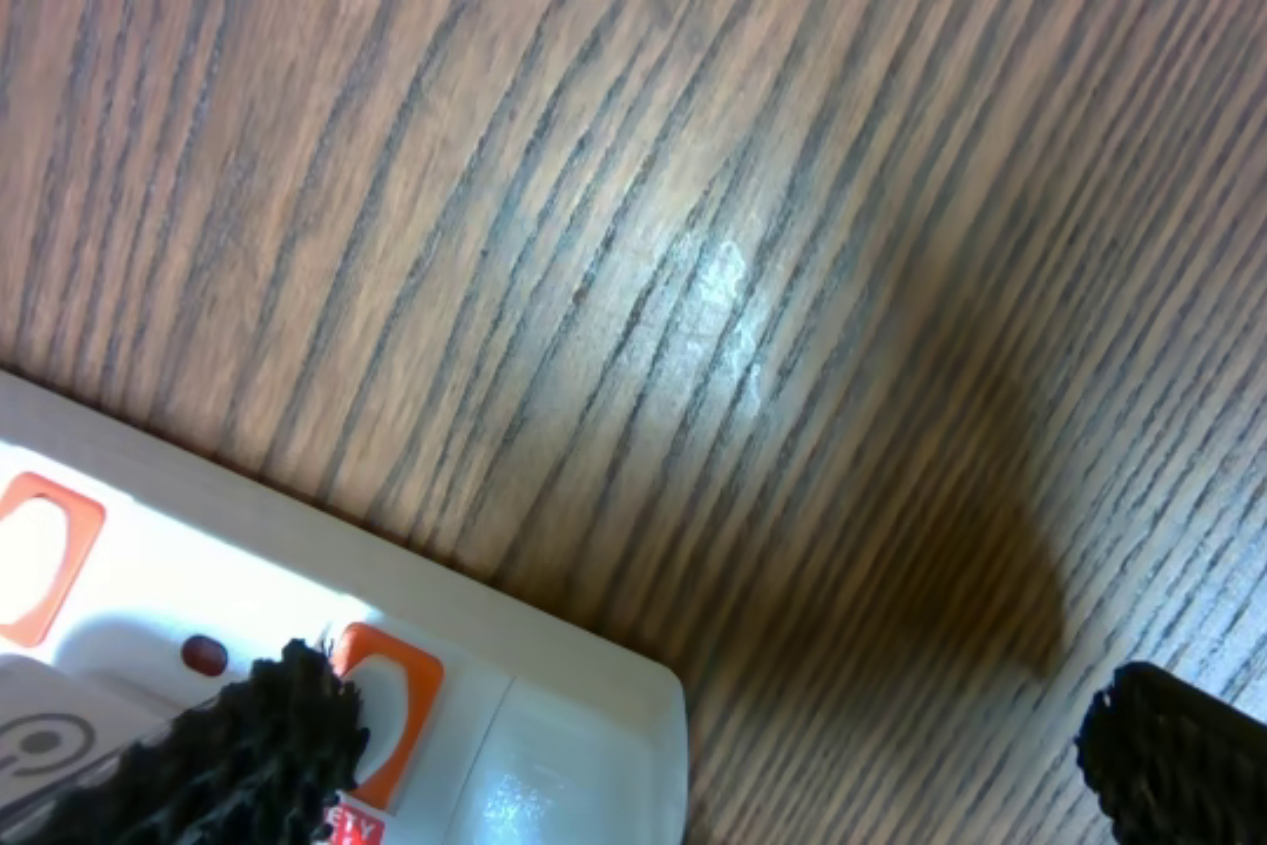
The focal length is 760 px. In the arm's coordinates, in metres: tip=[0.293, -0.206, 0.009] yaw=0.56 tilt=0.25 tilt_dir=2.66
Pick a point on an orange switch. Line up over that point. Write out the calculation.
Orange switch: at (50, 595)
Going straight down, the gripper lands at: (756, 622)
Error right in the picture ~ -0.096 m
Error up in the picture ~ 0.008 m
Picture right, in the arm's axes = (cos(yaw), sin(yaw)) = (cos(0.56), sin(0.56)) = (0.847, 0.531)
Picture up, in the arm's axes = (-sin(yaw), cos(yaw)) = (-0.531, 0.847)
Move = error right * picture right + error up * picture up = -0.096 * (0.847, 0.531) + 0.008 * (-0.531, 0.847) = (-0.086, -0.044) m
New position = tip + move = (0.293, -0.206) + (-0.086, -0.044) = (0.207, -0.250) m
Length of the move = sqrt((-0.086)**2 + (-0.044)**2) = 0.097 m
Lined up before moving (within 0.02 m)? 0.097 >= 0.02, so no
